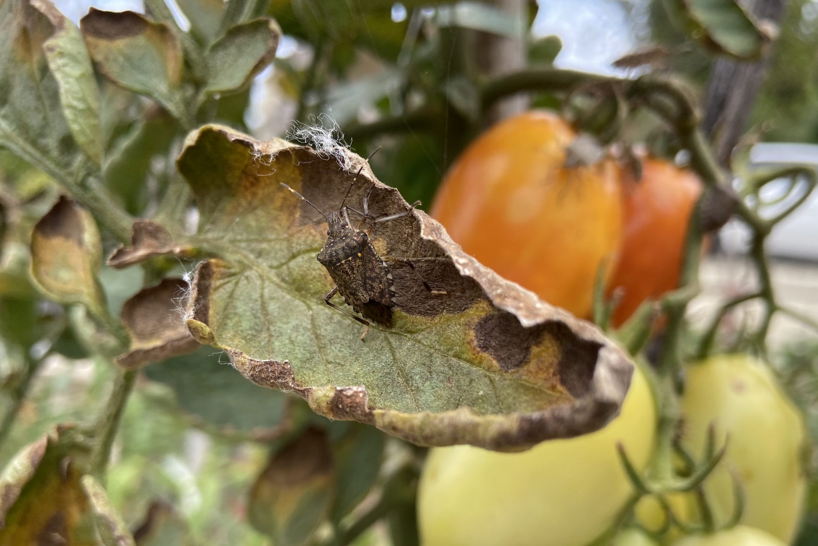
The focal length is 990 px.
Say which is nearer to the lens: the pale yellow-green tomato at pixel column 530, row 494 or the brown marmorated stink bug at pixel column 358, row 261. the brown marmorated stink bug
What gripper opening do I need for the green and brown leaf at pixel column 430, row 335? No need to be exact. approx. 3 centimetres
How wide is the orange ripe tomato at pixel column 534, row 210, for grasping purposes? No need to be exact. approx. 4 centimetres
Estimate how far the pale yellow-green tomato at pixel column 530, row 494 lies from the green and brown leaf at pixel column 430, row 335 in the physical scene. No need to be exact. approx. 7 centimetres
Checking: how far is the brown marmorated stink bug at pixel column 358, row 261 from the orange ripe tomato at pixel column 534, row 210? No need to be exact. approx. 9 centimetres
